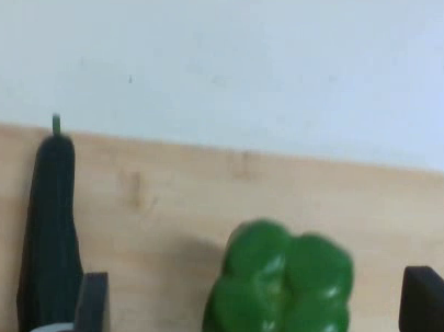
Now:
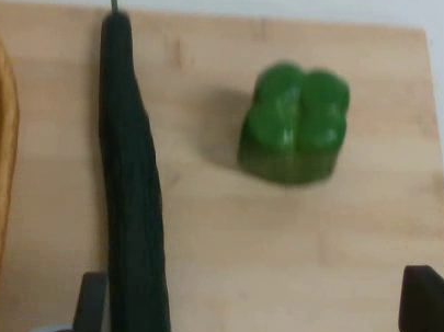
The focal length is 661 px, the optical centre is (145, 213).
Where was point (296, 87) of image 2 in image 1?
[280, 255]
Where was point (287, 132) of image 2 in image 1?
[267, 319]
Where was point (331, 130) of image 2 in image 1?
[329, 325]
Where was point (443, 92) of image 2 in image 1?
out of view
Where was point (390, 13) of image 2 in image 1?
[405, 153]
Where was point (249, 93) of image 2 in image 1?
[224, 246]
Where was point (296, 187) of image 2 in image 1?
out of view
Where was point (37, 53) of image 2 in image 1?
out of view
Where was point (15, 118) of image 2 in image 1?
out of view
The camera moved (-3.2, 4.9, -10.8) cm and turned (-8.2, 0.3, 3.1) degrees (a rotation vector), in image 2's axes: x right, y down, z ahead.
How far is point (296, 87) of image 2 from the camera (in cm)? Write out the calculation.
In image 1: (280, 255)
Lens distortion: small
With the camera's turn undone = (280, 255) rotated by (8.2, -0.3, -3.1) degrees = (276, 153)
Disparity in y = 153 - 87 = 66 px
Pixels from centre = 153 - 213 = -60 px
Depth = (focal length × move down - pixels from centre × move ahead) / disparity = (661 × 4.9 - (-60) × (-10.8)) / 66 = (3238.9 - 648) / 66 = 2590.9 / 66 = 39.3 cm
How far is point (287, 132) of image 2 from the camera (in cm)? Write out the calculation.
In image 1: (267, 319)
Lens distortion: small
With the camera's turn undone = (267, 319) rotated by (8.2, -0.3, -3.1) degrees = (265, 217)
Disparity in y = 217 - 132 = 85 px
Pixels from centre = 217 - 213 = 4 px
Depth = (focal length × move down - pixels from centre × move ahead) / disparity = (661 × 4.9 - 4 × (-10.8)) / 85 = (3238.9 - (-43.2)) / 85 = 3282.1 / 85 = 38.6 cm
